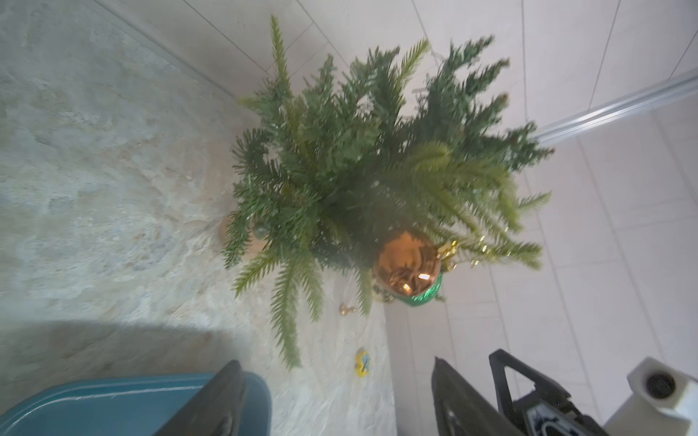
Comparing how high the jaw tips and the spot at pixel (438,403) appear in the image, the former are higher.
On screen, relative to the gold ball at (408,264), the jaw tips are lower.
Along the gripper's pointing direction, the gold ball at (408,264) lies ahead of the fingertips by 99 mm.
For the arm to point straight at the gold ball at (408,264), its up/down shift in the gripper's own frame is 24 mm down.
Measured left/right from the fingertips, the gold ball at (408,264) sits 55 mm right.
